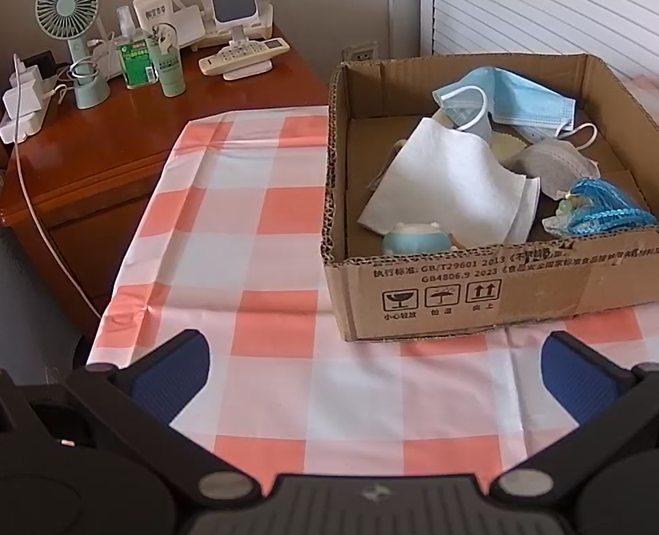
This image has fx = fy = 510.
Prompt: Not the pixel distance, the real one: how far is the surface at 540,156 from the surface at 184,195, in cm? Roughly is fine. Answer in JSON.
Response: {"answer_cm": 30}

Prompt: If you stretched a string from the surface at 170,81 straight to the surface at 7,396, how long would it be, in cm? Roughly is fine. Answer in JSON.
Response: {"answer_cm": 68}

Prompt: What's the depth of the surface at 221,197 in this frame, in cm? Roughly is fine. Answer in JSON.
Response: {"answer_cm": 44}

Prompt: whats closer to the camera the surface at 184,195 or the surface at 289,18
Answer in JSON.
Response: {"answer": "surface at 184,195"}

Prompt: I want to know how far the surface at 540,156 is from the camera. (in cm) Roughly is fine. Answer in JSON.
Response: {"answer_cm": 36}

